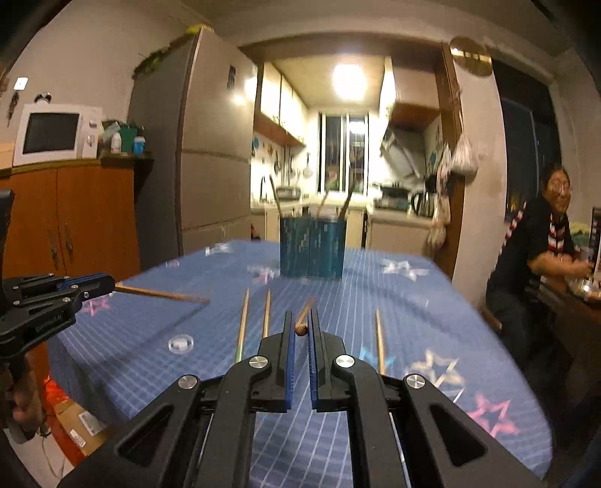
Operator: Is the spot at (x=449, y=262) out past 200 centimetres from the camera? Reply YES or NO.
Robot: NO.
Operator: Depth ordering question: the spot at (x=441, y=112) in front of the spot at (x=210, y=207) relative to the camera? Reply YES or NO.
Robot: NO.
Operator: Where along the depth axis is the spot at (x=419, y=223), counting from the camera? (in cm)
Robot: 148.0 centimetres.
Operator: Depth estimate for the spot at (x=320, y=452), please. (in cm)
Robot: 13.5 centimetres.
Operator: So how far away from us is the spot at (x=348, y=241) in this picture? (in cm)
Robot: 308.9 centimetres.
